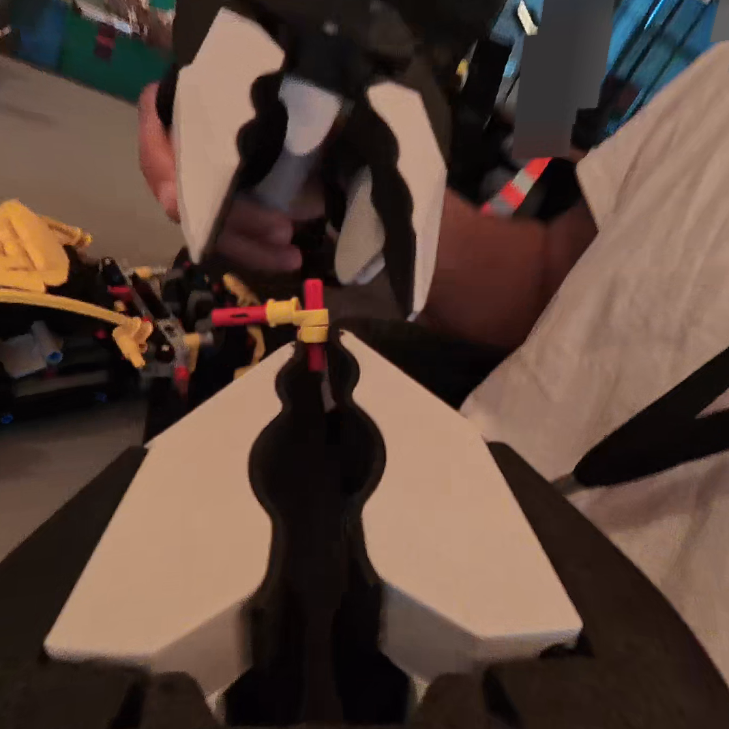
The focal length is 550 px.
**Question:** Depth-wise, which is further back, the surface at 304,365 or the surface at 256,567?
**Answer:** the surface at 304,365

**Question:** Estimate the distance from the camera to the surface at 463,264. Measure in inches. Roughly is fine.
**Answer:** 15 in

**Question:** I want to know how far the surface at 573,245 is from the surface at 304,365. Measure in inches. Roughly is fine.
**Answer:** 13 in

**Question:** Seen from the camera, which is farther off, the surface at 622,642 or the surface at 573,245?
**Answer:** the surface at 573,245

**Question:** Looking at this photo, what's the depth of the surface at 304,91 (inches)? Roughly is fine.
**Answer:** 9 in

**Question:** At what distance from the camera does the surface at 288,640 appear (inches)? Roughly is fine.
**Answer:** 8 in

**Question:** What's the as-the-crow-flies distance from the surface at 622,642 to the surface at 463,264 (inches)? Roughly is fine.
**Answer:** 13 in

